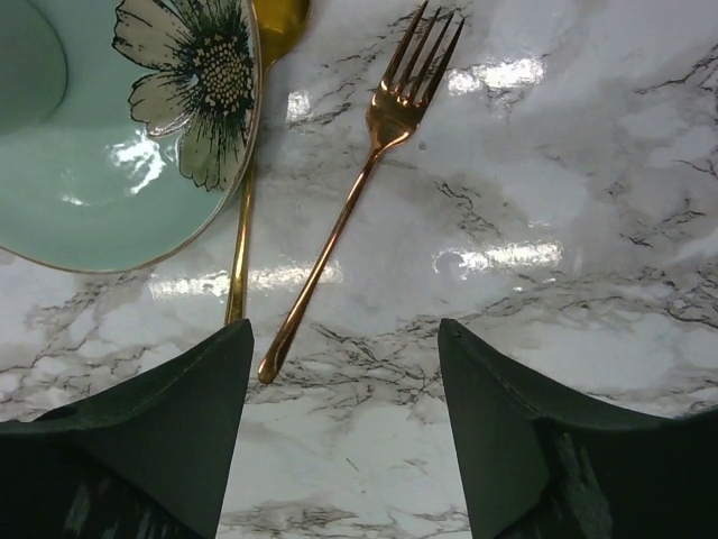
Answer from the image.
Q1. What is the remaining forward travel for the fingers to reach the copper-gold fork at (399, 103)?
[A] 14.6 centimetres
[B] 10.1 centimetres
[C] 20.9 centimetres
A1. B

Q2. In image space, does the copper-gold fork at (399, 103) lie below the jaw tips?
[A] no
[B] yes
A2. A

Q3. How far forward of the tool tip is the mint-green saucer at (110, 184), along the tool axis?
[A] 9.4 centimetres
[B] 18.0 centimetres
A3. A

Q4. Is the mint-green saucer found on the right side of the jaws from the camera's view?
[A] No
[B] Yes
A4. A

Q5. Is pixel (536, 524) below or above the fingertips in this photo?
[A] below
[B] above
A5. A

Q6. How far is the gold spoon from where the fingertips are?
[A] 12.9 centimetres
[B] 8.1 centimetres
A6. A

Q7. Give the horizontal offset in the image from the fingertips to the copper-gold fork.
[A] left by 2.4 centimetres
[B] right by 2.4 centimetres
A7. B

